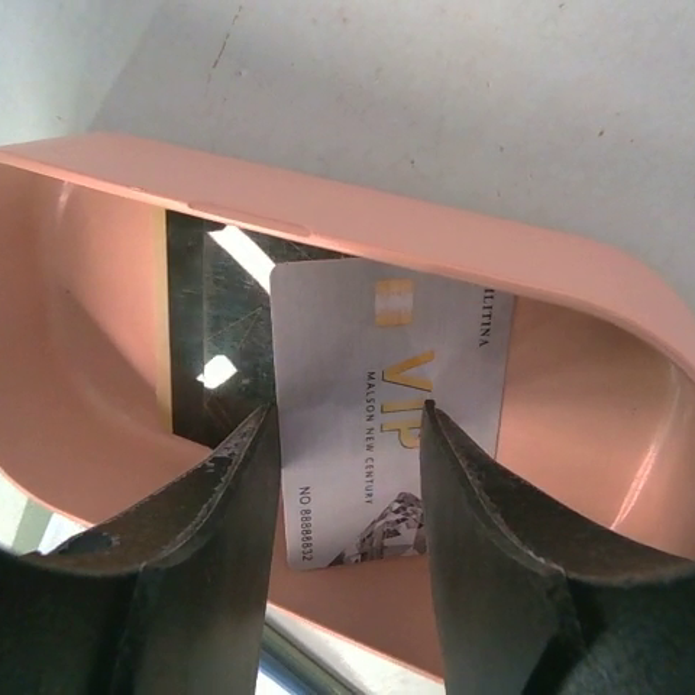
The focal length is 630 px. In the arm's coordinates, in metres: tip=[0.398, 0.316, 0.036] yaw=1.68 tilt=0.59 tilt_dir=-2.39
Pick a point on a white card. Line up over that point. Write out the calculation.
White card: pixel (375, 393)
Where the gripper would land: (350, 418)
Offset right in the image: about 0.007 m
Offset up in the image: about 0.007 m
Image right, in the arm's axes = (cos(yaw), sin(yaw)) = (cos(1.68), sin(1.68)) = (-0.109, 0.994)
Image up, in the arm's axes = (-sin(yaw), cos(yaw)) = (-0.994, -0.109)
Move = offset right * image right + offset up * image up = 0.007 * (-0.109, 0.994) + 0.007 * (-0.994, -0.109) = (-0.008, 0.006) m
Target = tip + move = (0.398, 0.316) + (-0.008, 0.006) = (0.390, 0.322) m
Length of the move = sqrt((-0.008)^2 + 0.006^2) = 0.010 m
Lined up already (within 0.02 m)? 0.010 < 0.02, so yes
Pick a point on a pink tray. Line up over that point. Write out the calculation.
Pink tray: pixel (433, 238)
Where the gripper would land: (350, 418)
Offset right in the image: about 0.020 m
Offset up in the image: about 0.047 m
Image right, in the arm's axes = (cos(yaw), sin(yaw)) = (cos(1.68), sin(1.68)) = (-0.109, 0.994)
Image up, in the arm's axes = (-sin(yaw), cos(yaw)) = (-0.994, -0.109)
Move = offset right * image right + offset up * image up = 0.020 * (-0.109, 0.994) + 0.047 * (-0.994, -0.109) = (-0.049, 0.015) m
Target = tip + move = (0.398, 0.316) + (-0.049, 0.015) = (0.349, 0.331) m
Length of the move = sqrt((-0.049)^2 + 0.015^2) = 0.051 m
Lined up already (within 0.02 m)? 0.051 >= 0.02, so no
